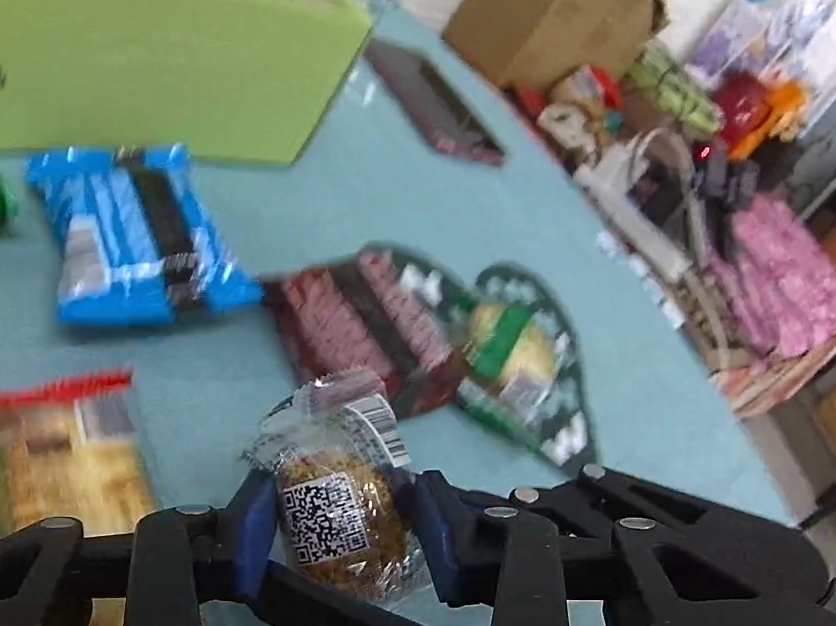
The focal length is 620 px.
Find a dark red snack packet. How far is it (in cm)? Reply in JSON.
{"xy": [346, 314], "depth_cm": 23.2}
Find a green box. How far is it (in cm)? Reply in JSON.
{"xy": [212, 36], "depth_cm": 23.2}
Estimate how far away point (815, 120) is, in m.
1.645
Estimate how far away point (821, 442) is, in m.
2.018
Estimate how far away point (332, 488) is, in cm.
13.0
